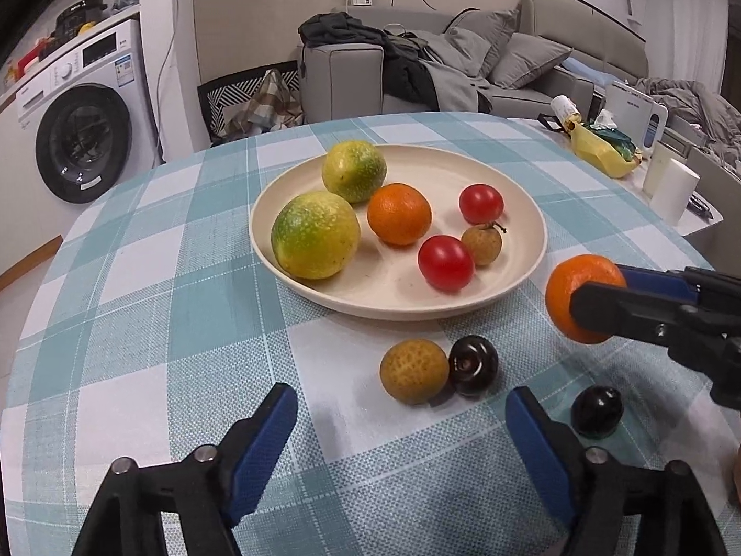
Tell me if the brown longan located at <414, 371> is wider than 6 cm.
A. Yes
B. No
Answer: B
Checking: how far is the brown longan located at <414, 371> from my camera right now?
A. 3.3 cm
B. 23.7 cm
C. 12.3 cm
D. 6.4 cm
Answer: C
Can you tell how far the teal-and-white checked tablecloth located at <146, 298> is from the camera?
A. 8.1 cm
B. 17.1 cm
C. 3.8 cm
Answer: B
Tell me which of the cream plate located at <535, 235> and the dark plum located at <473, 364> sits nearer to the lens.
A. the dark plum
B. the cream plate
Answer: A
